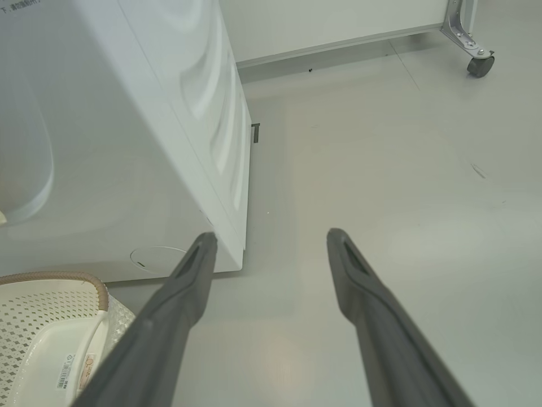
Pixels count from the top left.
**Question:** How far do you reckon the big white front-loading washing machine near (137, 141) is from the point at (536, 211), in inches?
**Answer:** around 24.5 in

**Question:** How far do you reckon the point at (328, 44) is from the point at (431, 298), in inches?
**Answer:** around 27.9 in

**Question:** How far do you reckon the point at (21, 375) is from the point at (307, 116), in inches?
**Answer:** around 32.0 in

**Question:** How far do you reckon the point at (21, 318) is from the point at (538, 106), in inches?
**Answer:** around 45.3 in

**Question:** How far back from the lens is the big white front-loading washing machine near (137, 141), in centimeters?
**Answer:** around 25.4 cm

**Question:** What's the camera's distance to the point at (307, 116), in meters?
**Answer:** around 0.746 m

